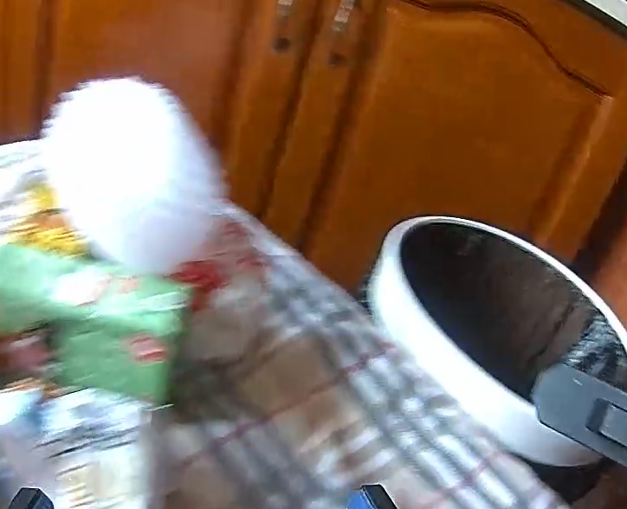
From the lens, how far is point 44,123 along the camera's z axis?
766 millimetres

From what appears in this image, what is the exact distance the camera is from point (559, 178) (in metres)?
0.69

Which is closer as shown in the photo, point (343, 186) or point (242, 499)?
point (242, 499)

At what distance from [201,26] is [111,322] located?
1.979 ft

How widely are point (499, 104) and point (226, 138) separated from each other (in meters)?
0.38

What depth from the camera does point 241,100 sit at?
0.72m

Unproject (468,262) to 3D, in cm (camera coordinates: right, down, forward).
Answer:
(12.6, 0.3, 42.2)

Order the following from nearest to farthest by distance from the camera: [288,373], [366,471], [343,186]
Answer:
[366,471] < [288,373] < [343,186]

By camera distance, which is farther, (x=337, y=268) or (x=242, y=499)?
(x=337, y=268)

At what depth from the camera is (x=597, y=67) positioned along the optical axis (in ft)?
2.00

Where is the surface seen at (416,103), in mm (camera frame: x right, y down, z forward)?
(141, -201, 684)

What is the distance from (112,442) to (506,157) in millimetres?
671

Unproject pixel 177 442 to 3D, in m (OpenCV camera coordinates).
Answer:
(-0.052, 0.072, 0.192)

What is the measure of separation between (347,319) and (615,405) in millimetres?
158

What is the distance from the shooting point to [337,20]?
640mm

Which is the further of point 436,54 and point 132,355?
point 436,54

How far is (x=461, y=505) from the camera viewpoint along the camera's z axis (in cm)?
20.6

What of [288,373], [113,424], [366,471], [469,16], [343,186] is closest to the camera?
[113,424]

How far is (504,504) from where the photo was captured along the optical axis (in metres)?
0.21

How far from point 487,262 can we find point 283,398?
0.26 meters

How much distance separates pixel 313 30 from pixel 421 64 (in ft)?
0.47

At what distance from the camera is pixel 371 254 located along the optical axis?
79.9 centimetres

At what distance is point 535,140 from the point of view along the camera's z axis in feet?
2.22
